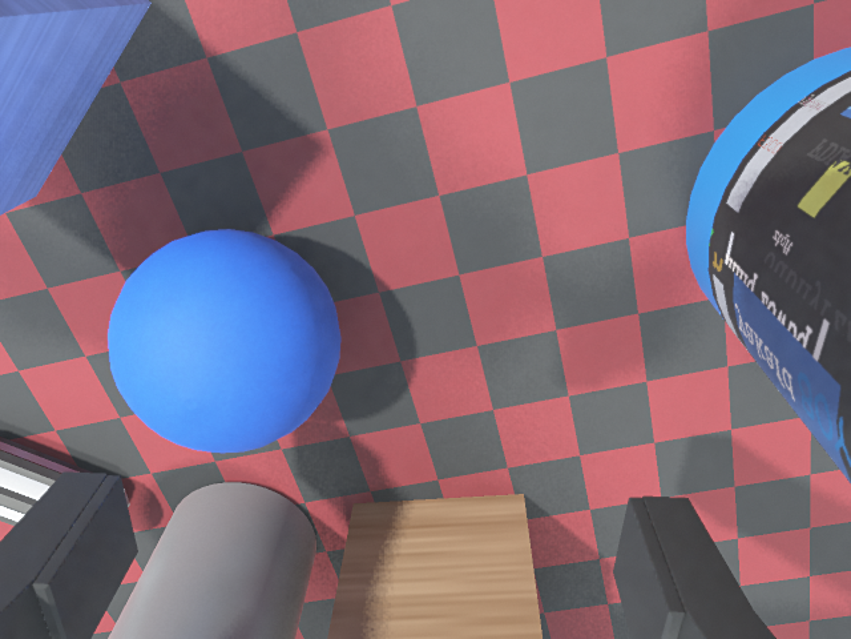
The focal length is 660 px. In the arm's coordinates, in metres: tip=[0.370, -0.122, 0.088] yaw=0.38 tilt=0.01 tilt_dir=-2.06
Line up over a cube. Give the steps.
Cube: pixel (438, 571)
Where the gripper would land: (396, 369)
Offset right in the image ≈ 0.012 m
Offset up in the image ≈ -0.042 m
Image right, in the arm's axes = (cos(yaw), sin(yaw)) = (cos(0.38), sin(0.38)) = (0.929, 0.371)
Image up, in the arm's axes = (-sin(yaw), cos(yaw)) = (-0.371, 0.929)
Move = offset right · image right + offset up · image up = 0.012 · (0.929, 0.371) + (-0.042) · (-0.371, 0.929) = (0.027, -0.035) m
New position = tip + move = (0.370, -0.122) + (0.027, -0.035) = (0.397, -0.157) m
Distance to move = √(0.027² + (-0.035)²) = 0.044 m
Lined up already (within 0.02 m)? 0.044 ≥ 0.02, so no
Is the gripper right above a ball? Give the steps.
Ball: pixel (224, 341)
Where the gripper would land: (396, 369)
Offset right in the image ≈ -0.027 m
Offset up in the image ≈ 0.031 m
Image right, in the arm's axes = (cos(yaw), sin(yaw)) = (cos(0.38), sin(0.38)) = (0.929, 0.371)
Image up, in the arm's axes = (-sin(yaw), cos(yaw)) = (-0.371, 0.929)
Move = offset right · image right + offset up · image up = -0.027 · (0.929, 0.371) + 0.031 · (-0.371, 0.929) = (-0.037, 0.019) m
New position = tip + move = (0.370, -0.122) + (-0.037, 0.019) = (0.333, -0.103) m
Distance to move = √((-0.037)² + 0.019²) = 0.042 m
Lined up (within 0.02 m)? 0.042 ≥ 0.02, so no
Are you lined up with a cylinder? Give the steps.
Cylinder: pixel (225, 569)
Where the gripper would land: (396, 369)
Offset right in the image ≈ -0.039 m
Offset up in the image ≈ -0.039 m
Image right, in the arm's axes = (cos(yaw), sin(yaw)) = (cos(0.38), sin(0.38)) = (0.929, 0.371)
Image up, in the arm's axes = (-sin(yaw), cos(yaw)) = (-0.371, 0.929)
Move = offset right · image right + offset up · image up = -0.039 · (0.929, 0.371) + (-0.039) · (-0.371, 0.929) = (-0.022, -0.051) m
New position = tip + move = (0.370, -0.122) + (-0.022, -0.051) = (0.348, -0.173) m
Distance to move = √((-0.022)² + (-0.051)²) = 0.056 m
Lined up (within 0.02 m)? 0.056 ≥ 0.02, so no
